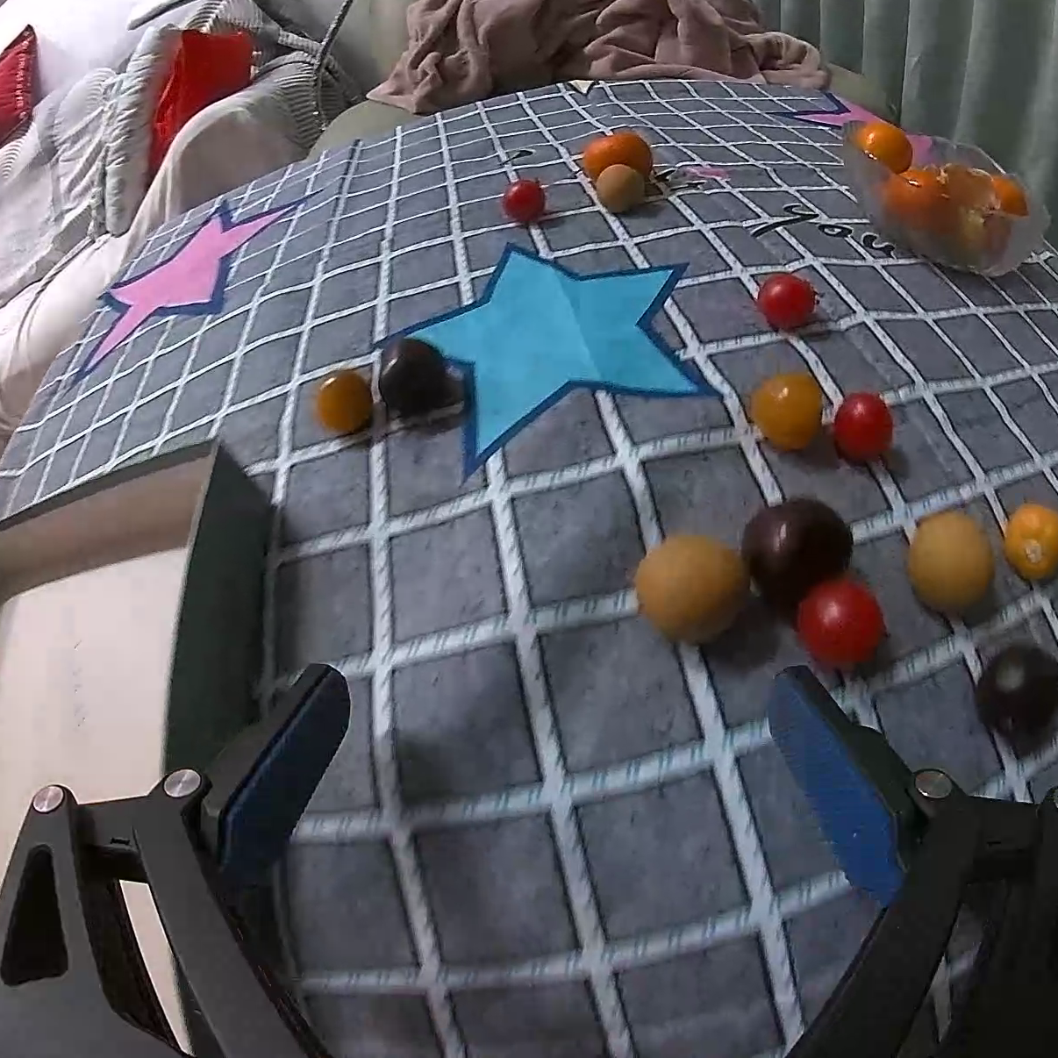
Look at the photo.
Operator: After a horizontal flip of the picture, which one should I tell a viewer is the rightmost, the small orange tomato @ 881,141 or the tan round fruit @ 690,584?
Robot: the tan round fruit
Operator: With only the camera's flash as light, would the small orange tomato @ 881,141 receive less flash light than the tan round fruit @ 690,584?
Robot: yes
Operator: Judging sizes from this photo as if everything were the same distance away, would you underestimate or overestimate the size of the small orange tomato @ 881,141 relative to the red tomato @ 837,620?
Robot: underestimate
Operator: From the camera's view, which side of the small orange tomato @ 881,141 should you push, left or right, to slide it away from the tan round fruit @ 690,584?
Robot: left
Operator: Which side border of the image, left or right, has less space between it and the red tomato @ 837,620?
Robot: right
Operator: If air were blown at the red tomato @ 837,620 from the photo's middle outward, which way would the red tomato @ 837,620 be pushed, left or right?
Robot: right
